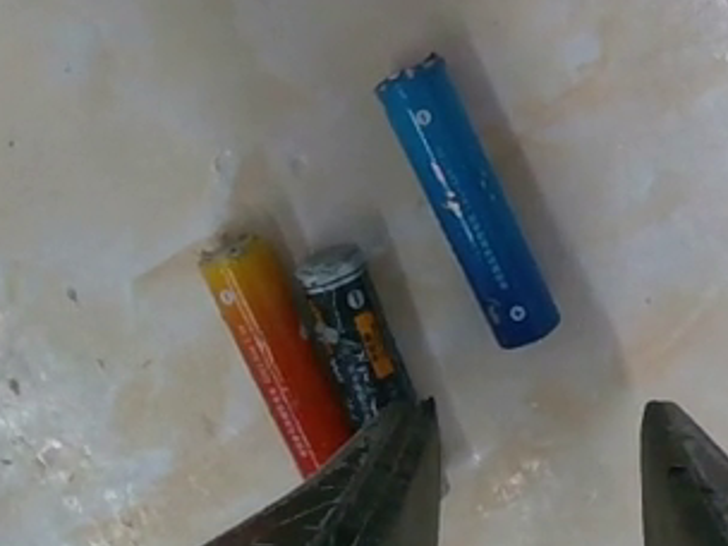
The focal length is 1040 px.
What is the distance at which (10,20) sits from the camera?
157 mm

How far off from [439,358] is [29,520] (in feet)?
0.24

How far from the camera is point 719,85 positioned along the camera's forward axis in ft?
0.48

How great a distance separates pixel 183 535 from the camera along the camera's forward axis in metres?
0.18

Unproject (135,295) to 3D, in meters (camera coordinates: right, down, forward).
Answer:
(-0.034, 0.003, 0.166)

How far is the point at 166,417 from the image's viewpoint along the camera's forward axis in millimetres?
172

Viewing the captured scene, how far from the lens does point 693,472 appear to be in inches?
4.14

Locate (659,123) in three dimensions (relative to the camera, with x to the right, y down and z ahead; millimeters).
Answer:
(44, -22, 148)

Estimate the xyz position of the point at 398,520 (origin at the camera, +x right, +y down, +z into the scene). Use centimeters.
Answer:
(0.4, 2.5, 10.6)

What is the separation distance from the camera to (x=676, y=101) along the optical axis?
5.78 inches

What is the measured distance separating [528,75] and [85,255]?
0.07 m

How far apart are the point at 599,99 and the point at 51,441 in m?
0.10

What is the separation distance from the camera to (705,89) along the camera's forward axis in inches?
5.74

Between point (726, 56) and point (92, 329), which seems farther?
point (92, 329)

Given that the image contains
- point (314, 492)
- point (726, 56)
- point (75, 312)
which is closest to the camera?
point (314, 492)

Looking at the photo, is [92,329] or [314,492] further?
[92,329]

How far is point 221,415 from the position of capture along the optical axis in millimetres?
170

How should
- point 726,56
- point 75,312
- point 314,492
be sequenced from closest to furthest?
point 314,492 → point 726,56 → point 75,312

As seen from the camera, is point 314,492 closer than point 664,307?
Yes

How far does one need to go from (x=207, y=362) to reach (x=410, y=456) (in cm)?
5.6

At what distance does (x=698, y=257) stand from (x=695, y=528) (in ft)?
0.23

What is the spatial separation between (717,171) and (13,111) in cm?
10.3

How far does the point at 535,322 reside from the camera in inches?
5.93
